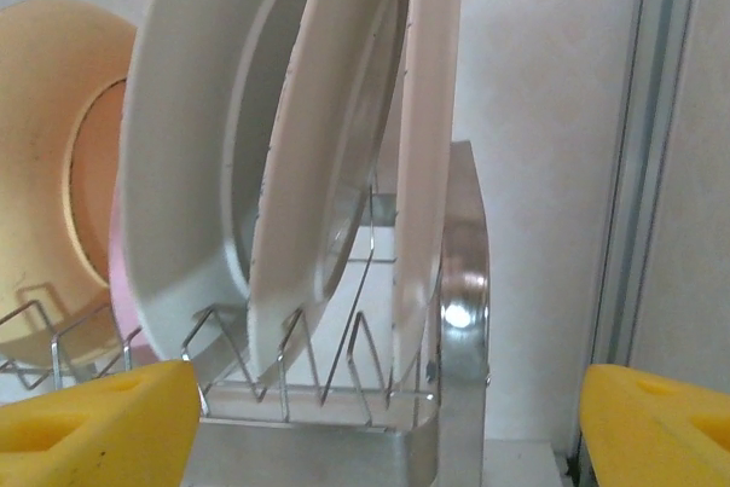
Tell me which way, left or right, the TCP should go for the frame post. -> right
